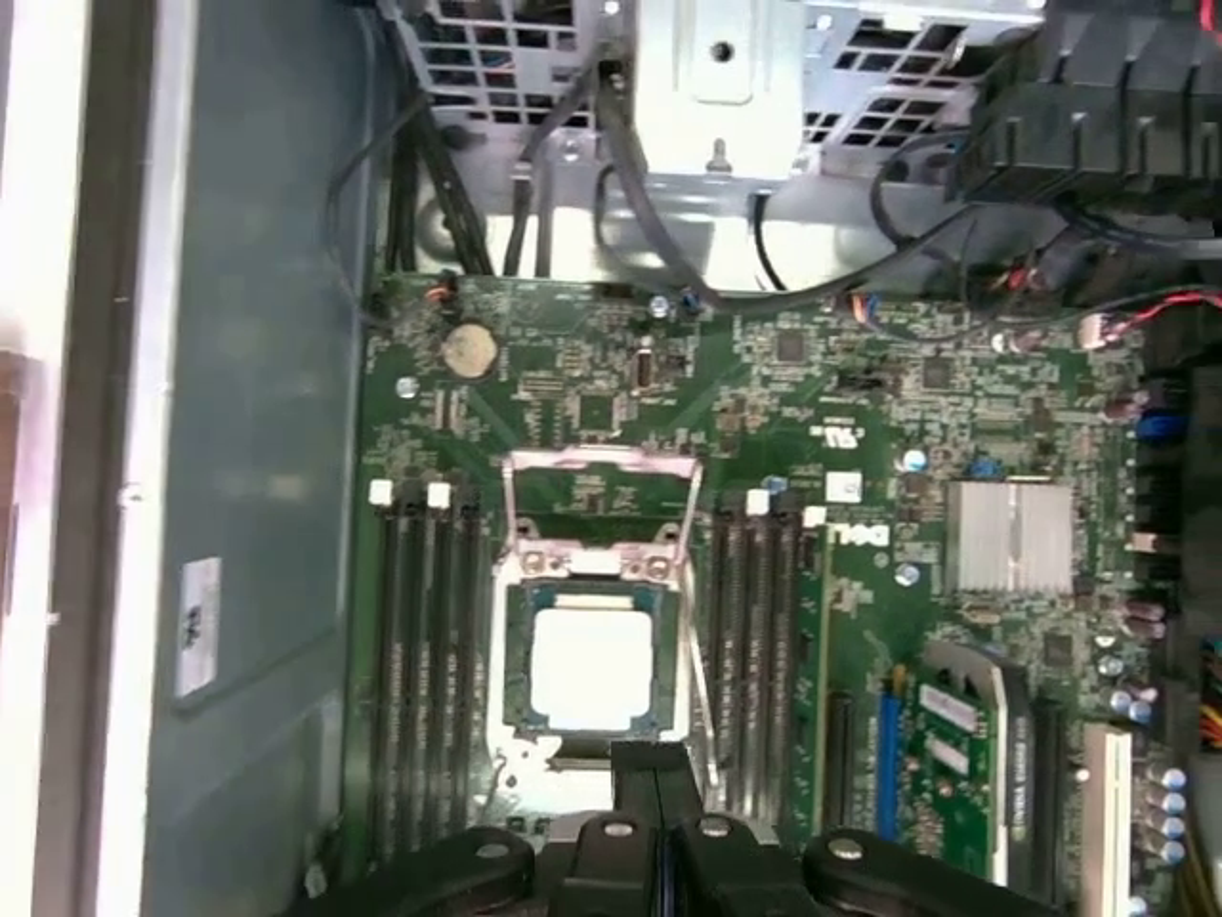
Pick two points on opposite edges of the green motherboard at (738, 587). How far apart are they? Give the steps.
Physical span: about 29.7 cm
Endpoints: (354, 573), (1121, 602)
Apparent span = sqrt((1121 - 354)^2 + (602 - 573)^2) = 768 px
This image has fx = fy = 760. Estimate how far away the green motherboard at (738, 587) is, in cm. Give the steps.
Distance from the camera = focal length * physical span / apparent span = 760 * 29.7 / 768 = 29.4 cm
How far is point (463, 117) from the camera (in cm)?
29.4
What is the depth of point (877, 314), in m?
0.295
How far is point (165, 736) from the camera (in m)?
0.161
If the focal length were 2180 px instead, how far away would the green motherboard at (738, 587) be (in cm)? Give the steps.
Distance from the camera = focal length * physical span / apparent span = 2180 * 29.7 / 768 = 84.3 cm
